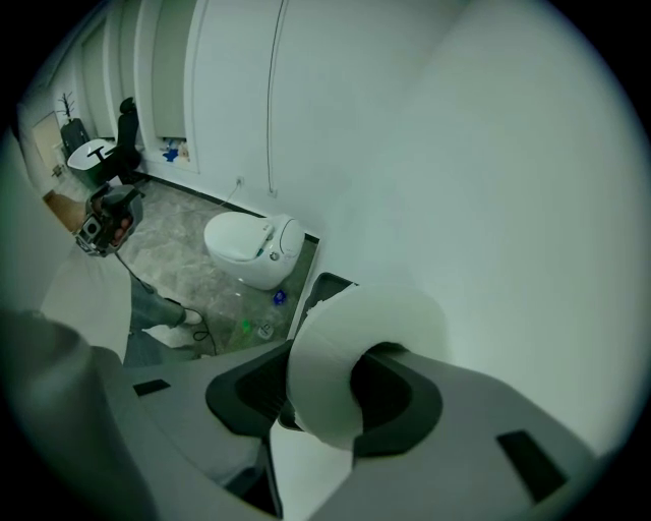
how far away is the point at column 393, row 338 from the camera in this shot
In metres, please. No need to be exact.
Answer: 0.08 m, roughly.
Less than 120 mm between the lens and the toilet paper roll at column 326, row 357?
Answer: yep
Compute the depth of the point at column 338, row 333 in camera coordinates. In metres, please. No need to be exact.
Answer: About 0.08 m.
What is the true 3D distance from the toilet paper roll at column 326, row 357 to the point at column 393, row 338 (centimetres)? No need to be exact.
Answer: About 4 cm, straight-line.
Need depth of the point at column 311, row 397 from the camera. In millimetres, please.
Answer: 72 mm or so.
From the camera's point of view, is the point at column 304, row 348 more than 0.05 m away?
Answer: yep
